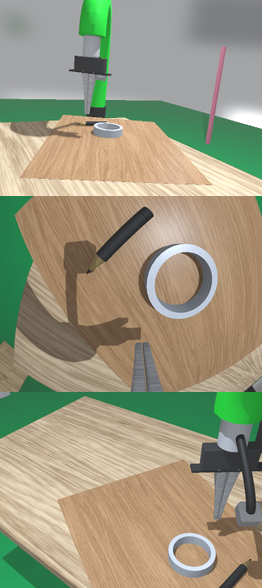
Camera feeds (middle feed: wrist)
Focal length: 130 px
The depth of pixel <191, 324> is 19.9 centimetres.
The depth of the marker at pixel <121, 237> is 13.6 centimetres.
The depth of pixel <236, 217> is 13.5 centimetres.
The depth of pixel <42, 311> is 18.6 centimetres.
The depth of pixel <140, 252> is 15.8 centimetres.
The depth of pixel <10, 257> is 79.9 centimetres.
